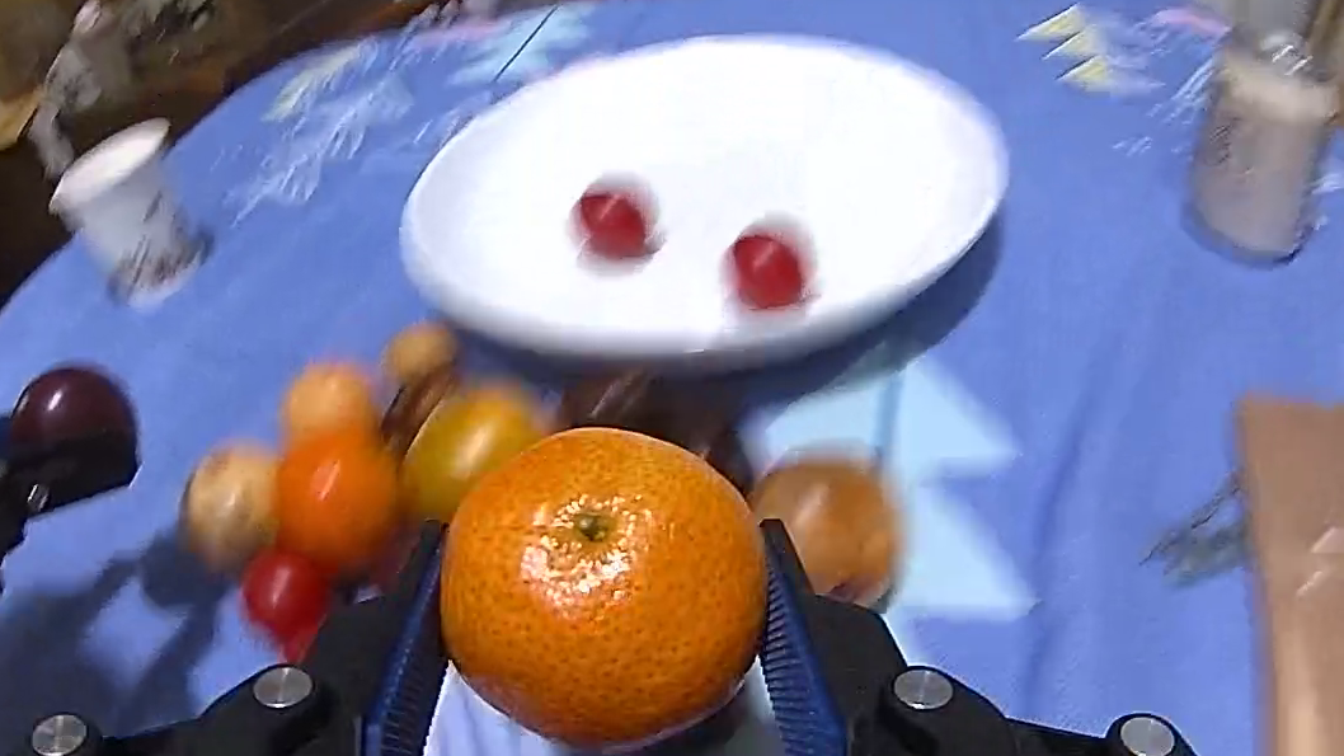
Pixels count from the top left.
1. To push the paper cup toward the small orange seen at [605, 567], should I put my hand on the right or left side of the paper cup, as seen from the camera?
Left.
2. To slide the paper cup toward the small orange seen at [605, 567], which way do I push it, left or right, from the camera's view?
Right.
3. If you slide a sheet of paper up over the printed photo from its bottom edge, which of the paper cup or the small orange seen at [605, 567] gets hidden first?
The small orange.
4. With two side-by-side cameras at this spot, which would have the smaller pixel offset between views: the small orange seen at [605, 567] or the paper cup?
The paper cup.
